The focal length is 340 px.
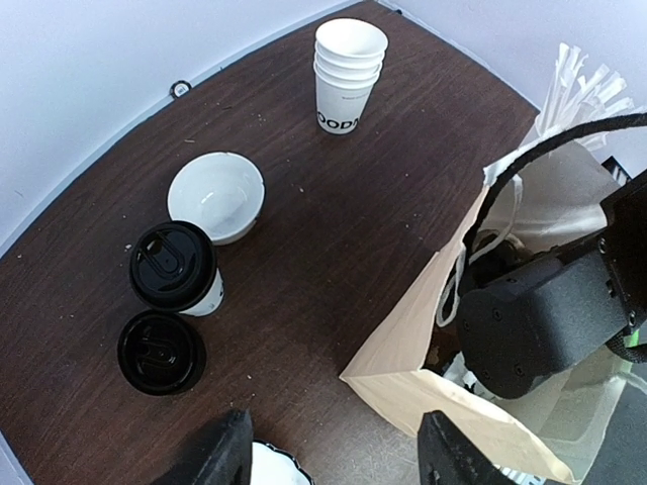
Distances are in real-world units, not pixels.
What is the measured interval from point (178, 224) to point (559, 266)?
298mm

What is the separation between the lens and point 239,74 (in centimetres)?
52.8

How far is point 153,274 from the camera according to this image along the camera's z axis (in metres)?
0.279

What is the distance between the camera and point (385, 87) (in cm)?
55.0

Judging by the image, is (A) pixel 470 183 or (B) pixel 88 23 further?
(A) pixel 470 183

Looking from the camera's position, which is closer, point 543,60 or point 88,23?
point 88,23

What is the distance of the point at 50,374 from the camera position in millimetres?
329

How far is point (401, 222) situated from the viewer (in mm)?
458

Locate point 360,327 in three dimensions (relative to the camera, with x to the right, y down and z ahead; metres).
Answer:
(0.033, 0.090, 0.403)

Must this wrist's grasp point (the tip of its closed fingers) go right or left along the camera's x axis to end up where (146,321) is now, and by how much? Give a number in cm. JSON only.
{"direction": "left", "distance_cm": 19.6}

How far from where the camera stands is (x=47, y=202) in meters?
0.412

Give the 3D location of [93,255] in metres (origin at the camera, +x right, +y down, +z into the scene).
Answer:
(-0.332, 0.003, 0.393)

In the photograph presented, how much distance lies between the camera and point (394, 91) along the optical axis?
0.548m

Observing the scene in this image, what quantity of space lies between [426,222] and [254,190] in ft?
0.775

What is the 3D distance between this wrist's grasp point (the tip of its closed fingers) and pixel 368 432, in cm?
31.3

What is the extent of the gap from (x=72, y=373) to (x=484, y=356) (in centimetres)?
46.6

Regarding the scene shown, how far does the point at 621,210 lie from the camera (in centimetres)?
12.1

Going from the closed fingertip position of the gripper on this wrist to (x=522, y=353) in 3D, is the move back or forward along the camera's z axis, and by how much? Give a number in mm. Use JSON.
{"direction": "forward", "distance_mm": 32}

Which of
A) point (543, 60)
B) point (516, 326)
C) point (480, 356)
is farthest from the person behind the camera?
point (543, 60)

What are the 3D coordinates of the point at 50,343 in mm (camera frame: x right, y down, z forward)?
(-386, 123, 343)

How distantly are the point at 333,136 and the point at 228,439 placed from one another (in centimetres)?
47.6

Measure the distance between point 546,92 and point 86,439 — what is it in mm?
1025

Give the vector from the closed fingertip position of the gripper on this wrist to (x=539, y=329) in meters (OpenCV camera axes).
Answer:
(0.078, -0.023, 0.019)

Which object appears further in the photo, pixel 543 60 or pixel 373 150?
pixel 543 60

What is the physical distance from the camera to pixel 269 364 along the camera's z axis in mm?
377

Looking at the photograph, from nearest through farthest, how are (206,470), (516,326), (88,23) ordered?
(206,470)
(516,326)
(88,23)

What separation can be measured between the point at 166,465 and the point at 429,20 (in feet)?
3.240
